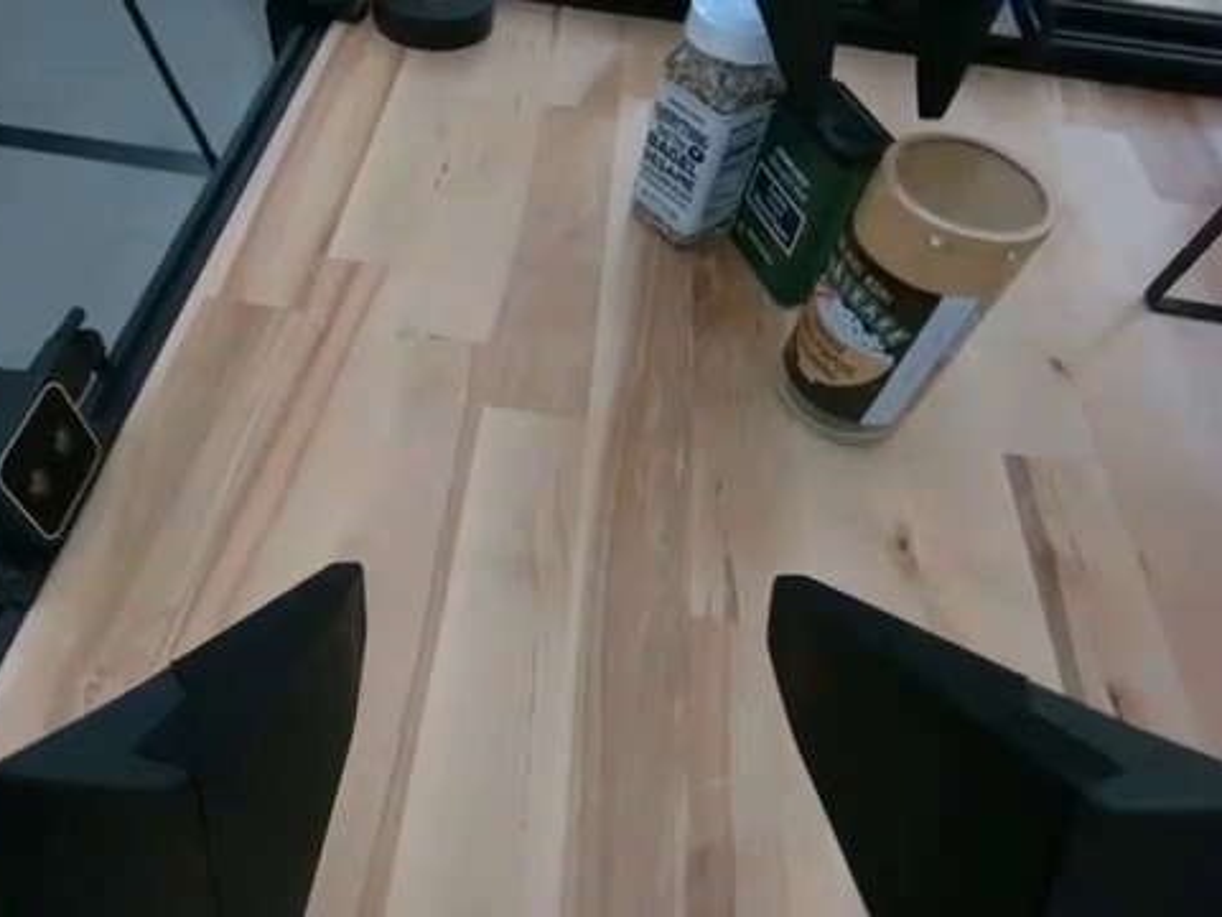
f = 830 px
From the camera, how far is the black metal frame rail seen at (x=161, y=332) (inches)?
14.2in
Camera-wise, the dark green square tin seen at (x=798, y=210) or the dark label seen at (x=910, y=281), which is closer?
The dark label
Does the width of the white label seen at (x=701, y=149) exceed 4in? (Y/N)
N
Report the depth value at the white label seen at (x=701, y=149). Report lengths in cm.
36.8cm
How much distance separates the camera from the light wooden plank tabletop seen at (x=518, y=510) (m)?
0.320m
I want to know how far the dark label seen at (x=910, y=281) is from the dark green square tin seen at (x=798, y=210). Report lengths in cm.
9.7cm
